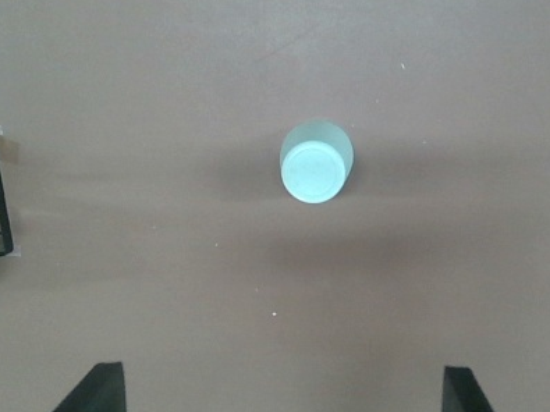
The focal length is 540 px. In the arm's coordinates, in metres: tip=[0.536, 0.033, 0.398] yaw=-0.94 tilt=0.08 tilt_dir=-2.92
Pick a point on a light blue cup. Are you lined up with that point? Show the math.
Light blue cup: at (316, 149)
Where the gripper would land: (320, 182)
Gap right in the picture ≈ -0.003 m
Gap up in the picture ≈ 0.030 m
Picture right, in the arm's axes = (cos(yaw), sin(yaw)) = (cos(-0.94), sin(-0.94)) = (0.590, -0.808)
Picture up, in the arm's axes = (-sin(yaw), cos(yaw)) = (0.808, 0.590)
Move = gap right × picture right + gap up × picture up = -0.003 × (0.590, -0.808) + 0.030 × (0.808, 0.590) = (0.022, 0.020) m
New position = tip + move = (0.536, 0.033) + (0.022, 0.020) = (0.558, 0.053) m
Distance to move = √(0.022² + 0.020²) = 0.030 m
Lined up (within 0.02 m)? 0.030 ≥ 0.02, so no
